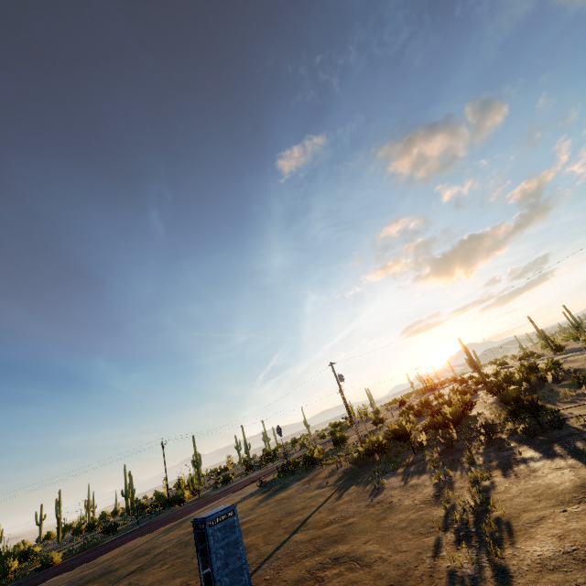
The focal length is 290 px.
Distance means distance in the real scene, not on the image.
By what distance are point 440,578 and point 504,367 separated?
89727 mm

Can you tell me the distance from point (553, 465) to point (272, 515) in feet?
47.7

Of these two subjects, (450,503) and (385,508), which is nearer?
(450,503)

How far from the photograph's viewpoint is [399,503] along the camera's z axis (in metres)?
12.5

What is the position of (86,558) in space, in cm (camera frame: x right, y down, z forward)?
(-1719, 2207, 2439)

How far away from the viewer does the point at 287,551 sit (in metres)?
11.6

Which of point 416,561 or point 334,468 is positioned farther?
point 334,468

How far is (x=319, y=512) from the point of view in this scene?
15.0 m

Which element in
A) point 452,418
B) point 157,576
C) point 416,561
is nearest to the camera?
point 416,561

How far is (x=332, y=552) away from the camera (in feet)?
33.5

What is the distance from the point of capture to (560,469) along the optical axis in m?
10.2

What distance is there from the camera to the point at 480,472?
1270cm

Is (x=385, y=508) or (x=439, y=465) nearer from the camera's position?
(x=385, y=508)

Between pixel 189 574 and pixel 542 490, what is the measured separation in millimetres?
14537

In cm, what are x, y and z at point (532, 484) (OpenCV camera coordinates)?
(801, 642, 980)

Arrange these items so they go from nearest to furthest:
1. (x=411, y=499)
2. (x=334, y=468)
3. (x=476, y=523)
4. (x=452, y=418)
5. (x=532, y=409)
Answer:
(x=476, y=523) → (x=411, y=499) → (x=532, y=409) → (x=452, y=418) → (x=334, y=468)

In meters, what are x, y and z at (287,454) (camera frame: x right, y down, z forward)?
(-0.86, 27.68, 50.19)

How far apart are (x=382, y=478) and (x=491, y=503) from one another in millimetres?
9192

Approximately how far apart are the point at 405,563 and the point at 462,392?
4121 centimetres

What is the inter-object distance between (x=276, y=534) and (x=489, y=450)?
1165 cm

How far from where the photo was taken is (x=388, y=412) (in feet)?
232

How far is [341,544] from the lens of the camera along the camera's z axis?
35.0 feet

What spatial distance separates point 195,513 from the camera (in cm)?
2750
